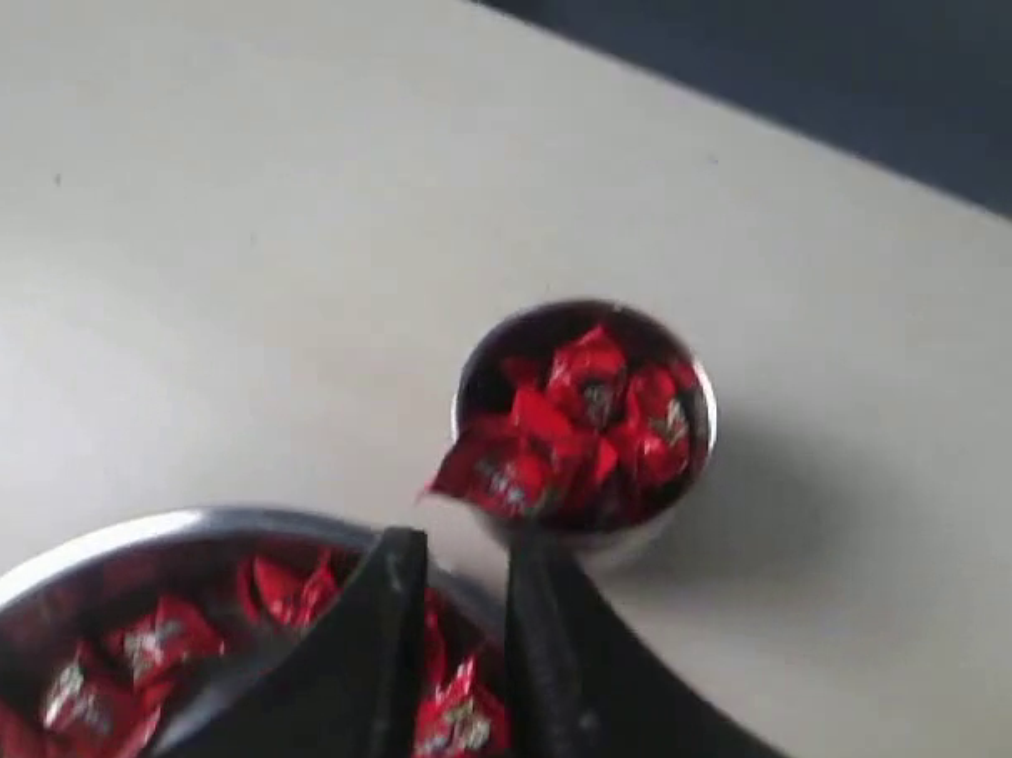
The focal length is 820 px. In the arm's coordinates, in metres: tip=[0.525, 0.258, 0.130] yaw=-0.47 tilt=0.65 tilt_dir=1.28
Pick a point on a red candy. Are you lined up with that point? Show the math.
Red candy: at (104, 722)
Where the gripper would land, going straight down: (524, 593)
Gap right in the picture ≈ -0.123 m
Gap up in the picture ≈ -0.038 m
Picture right, in the arm's axes = (cos(yaw), sin(yaw)) = (cos(-0.47), sin(-0.47)) = (0.892, -0.453)
Picture up, in the arm's axes = (-sin(yaw), cos(yaw)) = (0.453, 0.892)
Move = gap right × picture right + gap up × picture up = -0.123 × (0.892, -0.453) + (-0.038) × (0.453, 0.892) = (-0.127, 0.022) m
Target = tip + move = (0.525, 0.258) + (-0.127, 0.022) = (0.398, 0.280) m
Distance to move = √((-0.127)² + 0.022²) = 0.129 m
Lined up (within 0.02 m)? 0.129 ≥ 0.02, so no
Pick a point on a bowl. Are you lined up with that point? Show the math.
Bowl: at (538, 329)
Where the gripper would land, going straight down: (524, 593)
Gap right in the picture ≈ 0.008 m
Gap up in the picture ≈ 0.067 m
Picture right, in the arm's axes = (cos(yaw), sin(yaw)) = (cos(-0.47), sin(-0.47)) = (0.892, -0.453)
Picture up, in the arm's axes = (-sin(yaw), cos(yaw)) = (0.453, 0.892)
Move = gap right × picture right + gap up × picture up = 0.008 × (0.892, -0.453) + 0.067 × (0.453, 0.892) = (0.037, 0.056) m
Target = tip + move = (0.525, 0.258) + (0.037, 0.056) = (0.562, 0.314) m
Distance to move = √(0.037² + 0.056²) = 0.067 m
Lined up (within 0.02 m)? 0.067 ≥ 0.02, so no
